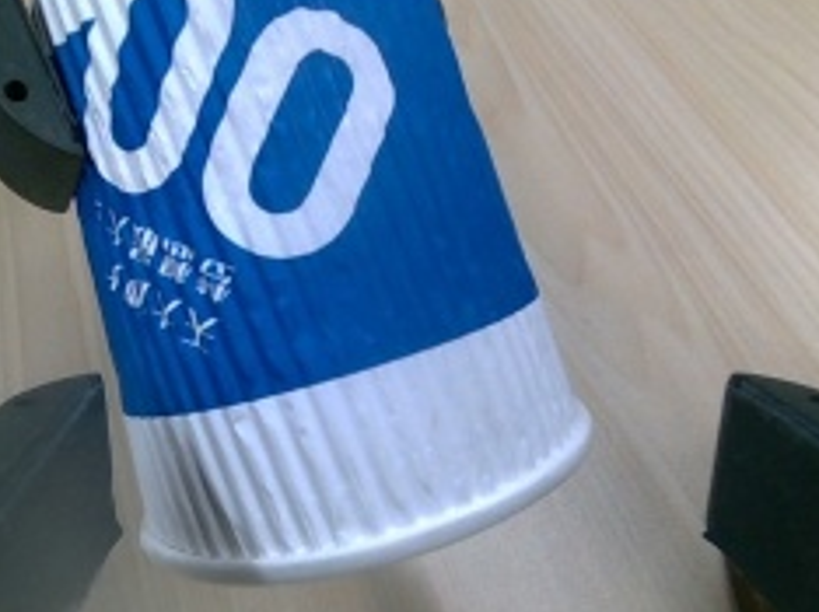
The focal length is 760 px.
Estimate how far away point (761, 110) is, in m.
0.289
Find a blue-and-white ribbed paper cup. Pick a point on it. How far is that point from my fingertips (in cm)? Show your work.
Where the fingertips would meet: at (401, 410), depth ~ 11.2 cm
Blue-and-white ribbed paper cup: at (355, 410), depth ~ 9.5 cm
Forward = object depth - fingertip depth = 9.5 - 11.2 = -1.7 cm
Right of the fingertips ~ -0.7 cm
Down from the fingertips ~ -0.1 cm
Straight-line distance = sqrt(forward**2 + right**2 + down**2) = sqrt((-1.7)**2 + (-0.7)**2 + (-0.1)**2) = 1.8 cm
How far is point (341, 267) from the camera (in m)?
0.094
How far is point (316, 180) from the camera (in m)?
0.094
